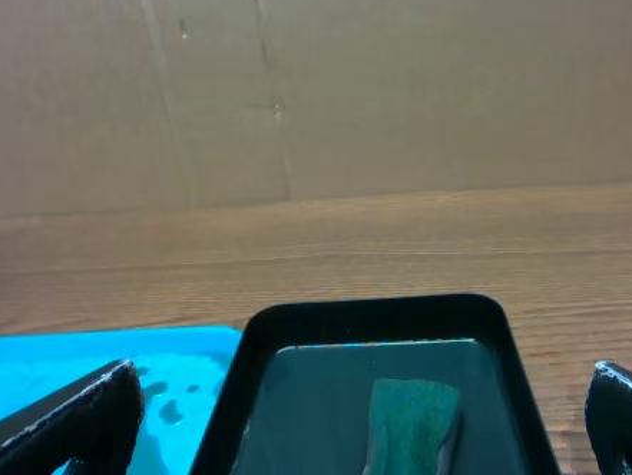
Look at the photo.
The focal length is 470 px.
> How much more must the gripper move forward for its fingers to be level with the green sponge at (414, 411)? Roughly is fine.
149 mm
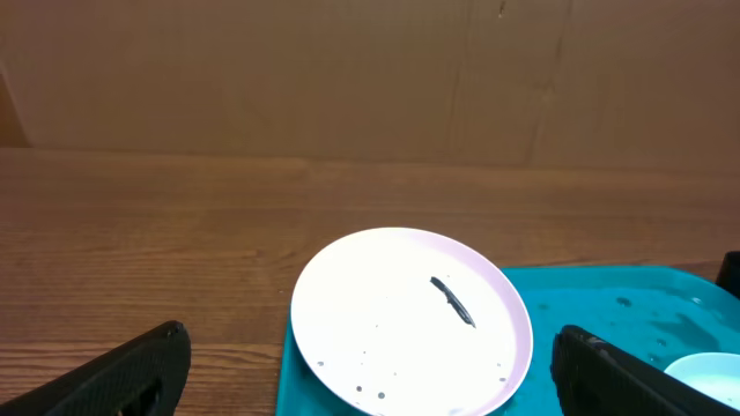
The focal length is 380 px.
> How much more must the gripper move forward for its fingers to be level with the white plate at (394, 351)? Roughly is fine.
136 mm
